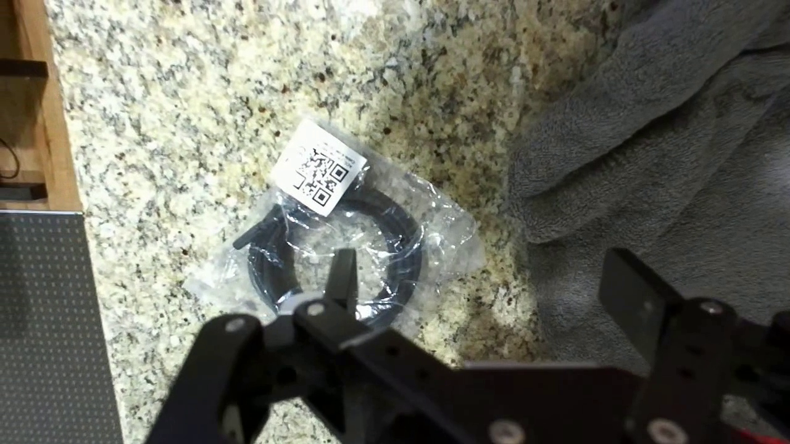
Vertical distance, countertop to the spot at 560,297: 2.0 cm
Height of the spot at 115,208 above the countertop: 0.0 cm
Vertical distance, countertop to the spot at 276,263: 2.6 cm
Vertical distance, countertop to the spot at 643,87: 6.3 cm
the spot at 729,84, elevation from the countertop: 2.6 cm
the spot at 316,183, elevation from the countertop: 3.6 cm
